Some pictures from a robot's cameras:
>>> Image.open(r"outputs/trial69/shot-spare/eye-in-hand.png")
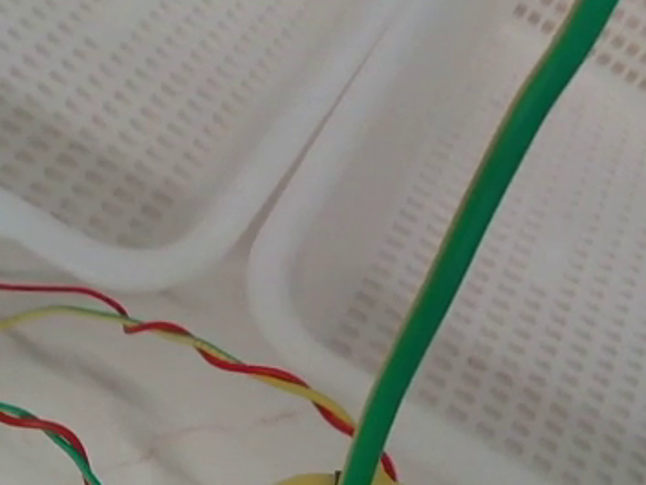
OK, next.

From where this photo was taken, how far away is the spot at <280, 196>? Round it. 0.25 metres
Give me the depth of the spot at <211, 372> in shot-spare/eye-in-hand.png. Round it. 0.32 metres
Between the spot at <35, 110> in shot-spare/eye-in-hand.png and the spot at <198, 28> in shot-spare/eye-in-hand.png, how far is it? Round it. 0.10 metres
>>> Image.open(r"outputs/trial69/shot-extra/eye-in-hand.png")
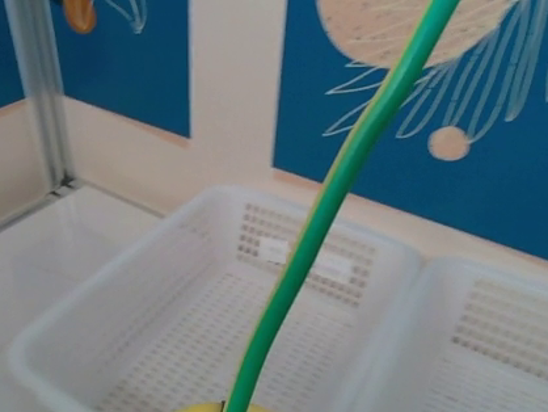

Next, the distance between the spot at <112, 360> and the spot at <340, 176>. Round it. 0.49 metres
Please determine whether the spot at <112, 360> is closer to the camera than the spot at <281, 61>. Yes
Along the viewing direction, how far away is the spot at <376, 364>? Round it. 0.42 metres
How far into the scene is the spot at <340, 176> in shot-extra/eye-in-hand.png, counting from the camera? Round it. 0.06 metres
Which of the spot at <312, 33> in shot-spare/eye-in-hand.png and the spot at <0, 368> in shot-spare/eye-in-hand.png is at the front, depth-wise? The spot at <0, 368> in shot-spare/eye-in-hand.png
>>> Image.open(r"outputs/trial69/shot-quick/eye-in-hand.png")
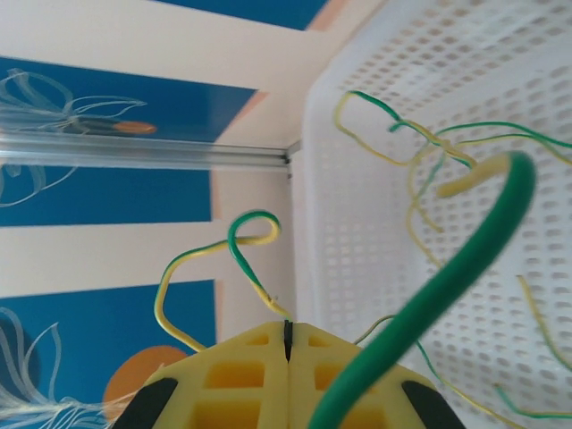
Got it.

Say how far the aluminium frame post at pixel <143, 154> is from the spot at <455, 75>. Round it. 0.51 metres
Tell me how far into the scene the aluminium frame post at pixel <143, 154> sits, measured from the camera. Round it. 0.61 metres
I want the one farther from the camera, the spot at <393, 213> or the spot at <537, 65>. The spot at <393, 213>
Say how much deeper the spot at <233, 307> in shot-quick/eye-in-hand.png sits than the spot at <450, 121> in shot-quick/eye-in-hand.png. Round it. 0.36 metres
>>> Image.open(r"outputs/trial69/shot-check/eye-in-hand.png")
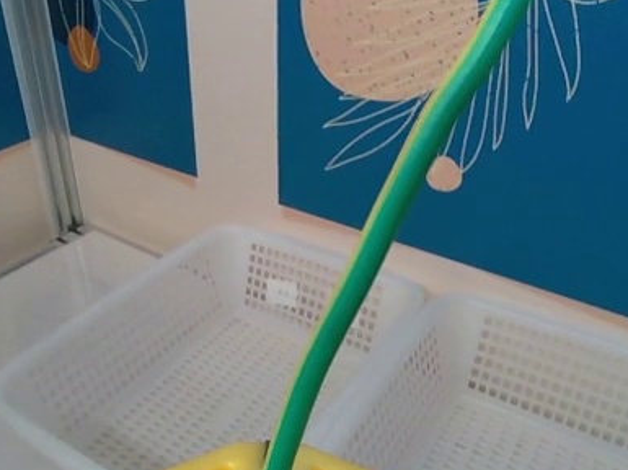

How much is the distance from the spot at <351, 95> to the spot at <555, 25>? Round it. 0.19 metres
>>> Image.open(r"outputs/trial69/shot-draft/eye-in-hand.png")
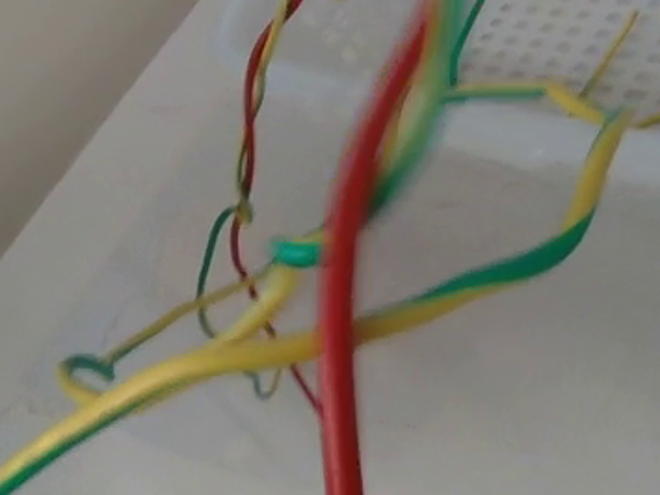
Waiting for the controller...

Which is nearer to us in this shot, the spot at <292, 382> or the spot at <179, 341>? The spot at <292, 382>
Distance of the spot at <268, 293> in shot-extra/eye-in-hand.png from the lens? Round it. 0.62 metres
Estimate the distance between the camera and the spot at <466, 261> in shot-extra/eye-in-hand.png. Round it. 0.55 metres
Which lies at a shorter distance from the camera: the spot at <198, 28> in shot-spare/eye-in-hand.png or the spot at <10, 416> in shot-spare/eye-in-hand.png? The spot at <10, 416> in shot-spare/eye-in-hand.png
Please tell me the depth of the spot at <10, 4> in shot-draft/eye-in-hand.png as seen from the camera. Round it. 0.62 metres
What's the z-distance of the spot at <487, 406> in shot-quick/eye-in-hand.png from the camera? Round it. 0.28 metres
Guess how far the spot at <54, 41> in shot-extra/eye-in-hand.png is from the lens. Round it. 0.73 metres
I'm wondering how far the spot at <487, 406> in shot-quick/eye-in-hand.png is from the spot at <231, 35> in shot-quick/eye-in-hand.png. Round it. 0.37 metres
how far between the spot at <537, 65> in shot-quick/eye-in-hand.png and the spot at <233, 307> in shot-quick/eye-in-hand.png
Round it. 0.58 metres
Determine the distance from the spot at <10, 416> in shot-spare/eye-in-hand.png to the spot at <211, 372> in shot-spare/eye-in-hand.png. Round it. 0.08 metres
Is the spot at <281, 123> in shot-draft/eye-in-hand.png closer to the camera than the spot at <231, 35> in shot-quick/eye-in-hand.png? No
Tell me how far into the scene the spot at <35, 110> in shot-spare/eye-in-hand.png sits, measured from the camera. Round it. 0.35 metres
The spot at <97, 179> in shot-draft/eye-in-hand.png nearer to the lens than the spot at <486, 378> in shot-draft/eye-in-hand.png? No
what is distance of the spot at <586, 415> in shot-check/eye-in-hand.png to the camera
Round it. 0.60 metres
